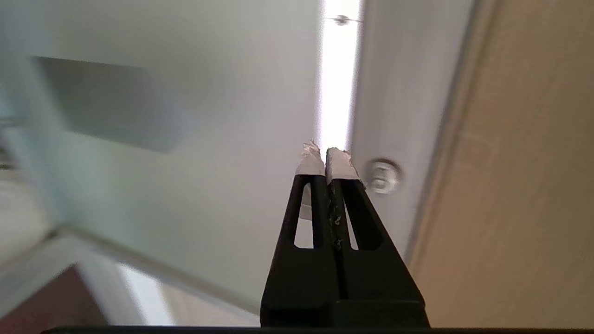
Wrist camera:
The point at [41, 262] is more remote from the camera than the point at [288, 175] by 21.1 cm.
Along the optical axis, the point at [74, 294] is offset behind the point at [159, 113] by 25.7 cm.
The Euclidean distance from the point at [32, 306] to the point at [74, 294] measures 7.7 cm.
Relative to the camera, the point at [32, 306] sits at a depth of 59.5 cm.
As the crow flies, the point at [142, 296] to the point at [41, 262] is 24.1 cm.
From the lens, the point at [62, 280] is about 63.7 cm away.
